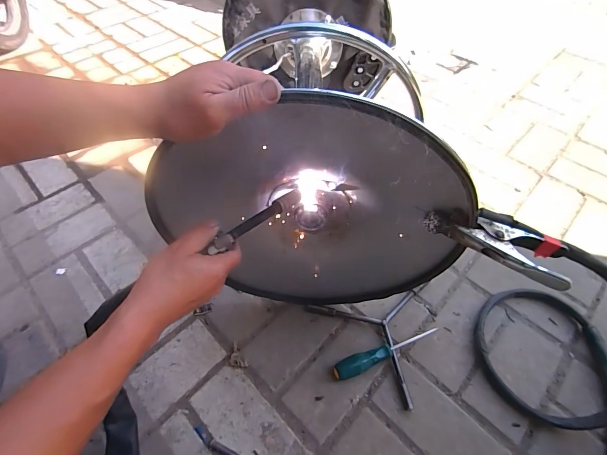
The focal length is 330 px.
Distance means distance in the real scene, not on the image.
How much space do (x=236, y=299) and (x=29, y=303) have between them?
37.9 centimetres

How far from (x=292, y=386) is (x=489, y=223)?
371mm

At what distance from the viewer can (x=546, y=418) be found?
470 mm

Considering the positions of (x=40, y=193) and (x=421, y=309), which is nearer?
(x=421, y=309)

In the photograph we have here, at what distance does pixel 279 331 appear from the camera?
567 millimetres

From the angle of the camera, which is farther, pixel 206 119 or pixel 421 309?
pixel 421 309

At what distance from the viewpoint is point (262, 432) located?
1.561 feet

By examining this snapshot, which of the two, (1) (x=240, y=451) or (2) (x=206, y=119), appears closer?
(2) (x=206, y=119)

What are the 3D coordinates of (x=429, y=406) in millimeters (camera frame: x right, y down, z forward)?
(191, 272, 496)

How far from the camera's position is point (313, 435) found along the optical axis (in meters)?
0.475

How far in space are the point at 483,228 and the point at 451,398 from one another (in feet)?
0.940

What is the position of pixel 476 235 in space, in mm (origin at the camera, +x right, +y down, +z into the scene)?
(201, 10, 380)

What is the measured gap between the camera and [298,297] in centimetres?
58.8

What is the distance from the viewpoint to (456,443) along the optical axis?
0.465 m

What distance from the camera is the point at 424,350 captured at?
1.791ft

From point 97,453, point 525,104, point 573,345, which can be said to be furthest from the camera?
point 525,104

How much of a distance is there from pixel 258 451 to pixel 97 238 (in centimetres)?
52.0

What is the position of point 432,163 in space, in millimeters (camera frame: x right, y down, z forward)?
(128, -63, 322)

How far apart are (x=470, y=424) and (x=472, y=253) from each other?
0.307 metres

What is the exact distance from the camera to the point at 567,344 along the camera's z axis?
1.791ft

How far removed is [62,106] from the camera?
0.245 metres

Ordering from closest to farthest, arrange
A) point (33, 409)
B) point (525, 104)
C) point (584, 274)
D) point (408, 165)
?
point (33, 409)
point (408, 165)
point (584, 274)
point (525, 104)

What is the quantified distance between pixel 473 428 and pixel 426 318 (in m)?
0.169
